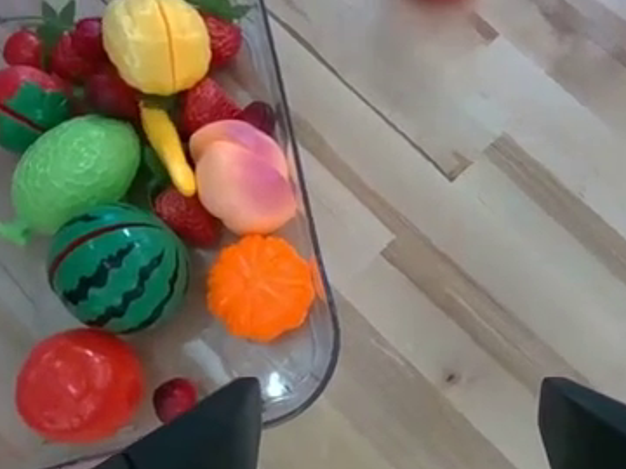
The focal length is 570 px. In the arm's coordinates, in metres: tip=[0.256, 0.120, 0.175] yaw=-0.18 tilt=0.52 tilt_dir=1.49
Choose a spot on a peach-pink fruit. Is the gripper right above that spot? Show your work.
Peach-pink fruit: pixel (247, 195)
Where the gripper would land: (403, 396)
Error right in the picture: about -0.075 m
Error up in the picture: about 0.095 m
Picture right, in the arm's axes = (cos(yaw), sin(yaw)) = (cos(-0.18), sin(-0.18)) = (0.984, -0.179)
Picture up, in the arm's axes = (-sin(yaw), cos(yaw)) = (0.179, 0.984)
Move = error right * picture right + error up * picture up = -0.075 * (0.984, -0.179) + 0.095 * (0.179, 0.984) = (-0.057, 0.107) m
New position = tip + move = (0.256, 0.120) + (-0.057, 0.107) = (0.199, 0.227) m
Distance to move = sqrt((-0.057)^2 + 0.107^2) = 0.121 m
Lined up (within 0.02 m)? 0.121 >= 0.02, so no
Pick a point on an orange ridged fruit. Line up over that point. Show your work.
Orange ridged fruit: pixel (263, 278)
Where the gripper would land: (403, 396)
Error right in the picture: about -0.066 m
Error up in the picture: about 0.054 m
Picture right, in the arm's axes = (cos(yaw), sin(yaw)) = (cos(-0.18), sin(-0.18)) = (0.984, -0.179)
Picture up, in the arm's axes = (-sin(yaw), cos(yaw)) = (0.179, 0.984)
Move = error right * picture right + error up * picture up = -0.066 * (0.984, -0.179) + 0.054 * (0.179, 0.984) = (-0.055, 0.065) m
New position = tip + move = (0.256, 0.120) + (-0.055, 0.065) = (0.201, 0.185) m
Distance to move = sqrt((-0.055)^2 + 0.065^2) = 0.085 m
Lined up before moving (within 0.02 m)? 0.085 >= 0.02, so no
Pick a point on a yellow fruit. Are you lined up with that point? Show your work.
Yellow fruit: pixel (153, 28)
Where the gripper would land: (403, 396)
Error right in the picture: about -0.113 m
Error up in the picture: about 0.163 m
Picture right, in the arm's axes = (cos(yaw), sin(yaw)) = (cos(-0.18), sin(-0.18)) = (0.984, -0.179)
Picture up, in the arm's axes = (-sin(yaw), cos(yaw)) = (0.179, 0.984)
Move = error right * picture right + error up * picture up = -0.113 * (0.984, -0.179) + 0.163 * (0.179, 0.984) = (-0.082, 0.181) m
New position = tip + move = (0.256, 0.120) + (-0.082, 0.181) = (0.174, 0.301) m
Distance to move = sqrt((-0.082)^2 + 0.181^2) = 0.199 m
Lined up (within 0.02 m)? 0.199 >= 0.02, so no
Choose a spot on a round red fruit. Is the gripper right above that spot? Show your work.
Round red fruit: pixel (80, 40)
Where the gripper would land: (403, 396)
Error right in the picture: about -0.168 m
Error up in the picture: about 0.183 m
Picture right, in the arm's axes = (cos(yaw), sin(yaw)) = (cos(-0.18), sin(-0.18)) = (0.984, -0.179)
Picture up, in the arm's axes = (-sin(yaw), cos(yaw)) = (0.179, 0.984)
Move = error right * picture right + error up * picture up = -0.168 * (0.984, -0.179) + 0.183 * (0.179, 0.984) = (-0.133, 0.210) m
New position = tip + move = (0.256, 0.120) + (-0.133, 0.210) = (0.123, 0.330) m
Distance to move = sqrt((-0.133)^2 + 0.210^2) = 0.249 m
Lined up (within 0.02 m)? 0.249 >= 0.02, so no
